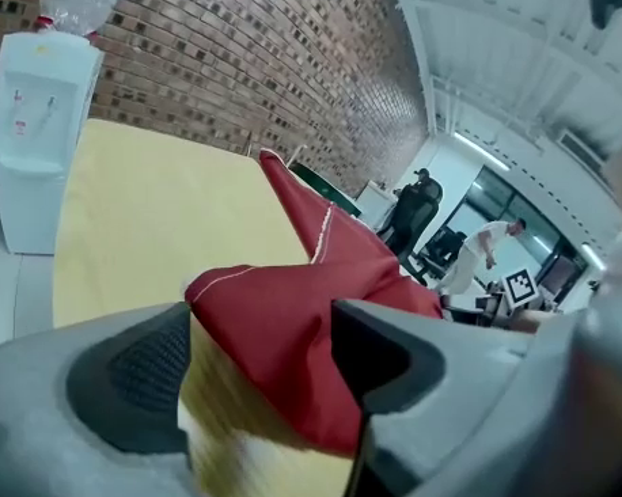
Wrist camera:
1. Is the separation between the point at x=288, y=52 and the camera under 2000 millimeters? Format: JSON
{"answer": true}
2. which is deeper the point at x=390, y=166 or the point at x=330, y=151
Format: JSON
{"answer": "point at x=390, y=166"}
3. For this image, is the point at x=241, y=63 less than 400 millimeters away from the camera? Format: JSON
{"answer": false}
4. Find the depth of the point at x=375, y=313. I need it in mm. Format: JSON
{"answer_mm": 82}
5. Which one is more in the foreground, the point at x=439, y=124 or the point at x=152, y=99? Format: JSON
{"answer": "point at x=152, y=99"}
